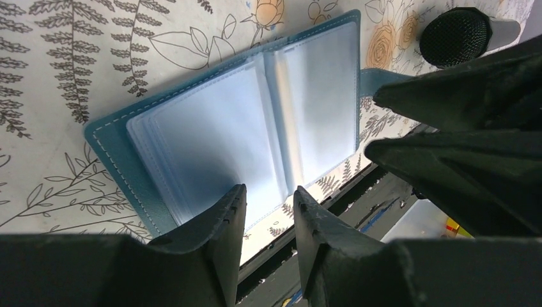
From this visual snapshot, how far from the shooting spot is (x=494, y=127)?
153 mm

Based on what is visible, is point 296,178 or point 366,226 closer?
point 296,178

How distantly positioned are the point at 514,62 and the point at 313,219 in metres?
0.12

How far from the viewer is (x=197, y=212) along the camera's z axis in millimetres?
140

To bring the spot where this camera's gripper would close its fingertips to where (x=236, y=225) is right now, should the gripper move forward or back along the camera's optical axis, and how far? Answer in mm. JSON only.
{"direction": "back", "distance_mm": 44}

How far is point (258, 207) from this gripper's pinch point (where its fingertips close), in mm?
26

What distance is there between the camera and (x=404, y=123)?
0.962 feet

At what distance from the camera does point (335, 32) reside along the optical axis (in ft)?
0.52

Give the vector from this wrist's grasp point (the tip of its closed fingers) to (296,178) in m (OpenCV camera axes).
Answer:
(0.018, -0.005, 0.031)

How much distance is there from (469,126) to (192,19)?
0.16 meters

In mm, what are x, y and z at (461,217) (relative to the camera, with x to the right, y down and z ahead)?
(94, 31, 136)

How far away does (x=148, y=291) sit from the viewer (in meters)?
0.04

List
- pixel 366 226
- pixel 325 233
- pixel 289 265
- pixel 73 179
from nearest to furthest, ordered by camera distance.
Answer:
pixel 325 233
pixel 73 179
pixel 289 265
pixel 366 226

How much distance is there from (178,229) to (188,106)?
0.06 m

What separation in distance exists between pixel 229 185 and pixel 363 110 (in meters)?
0.14

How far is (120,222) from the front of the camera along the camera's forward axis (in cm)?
12.2

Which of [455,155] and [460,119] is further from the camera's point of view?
[460,119]

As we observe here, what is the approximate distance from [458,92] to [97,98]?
0.561ft

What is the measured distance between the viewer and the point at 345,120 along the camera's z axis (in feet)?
0.62

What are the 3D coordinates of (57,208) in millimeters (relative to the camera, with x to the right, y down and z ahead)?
(-81, 20, 103)

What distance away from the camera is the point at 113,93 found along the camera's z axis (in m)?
0.10

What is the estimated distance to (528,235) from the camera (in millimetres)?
121

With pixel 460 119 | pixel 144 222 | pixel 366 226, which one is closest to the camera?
pixel 144 222

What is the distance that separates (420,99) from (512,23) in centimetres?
29.6

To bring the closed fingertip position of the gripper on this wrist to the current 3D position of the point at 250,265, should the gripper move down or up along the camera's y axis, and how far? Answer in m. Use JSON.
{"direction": "down", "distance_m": 0.063}

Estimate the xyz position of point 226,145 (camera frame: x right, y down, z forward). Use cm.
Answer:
(-2.3, -0.5, 13.8)

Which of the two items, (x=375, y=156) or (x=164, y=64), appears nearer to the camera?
(x=164, y=64)
